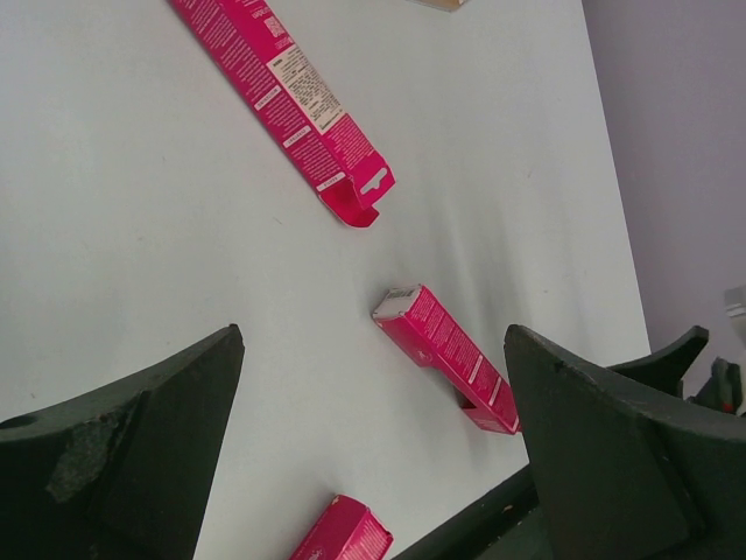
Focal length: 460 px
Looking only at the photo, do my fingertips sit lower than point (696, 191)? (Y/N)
Y

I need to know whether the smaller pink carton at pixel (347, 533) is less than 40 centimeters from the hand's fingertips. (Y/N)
Y

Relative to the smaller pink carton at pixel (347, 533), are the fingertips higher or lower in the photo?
higher

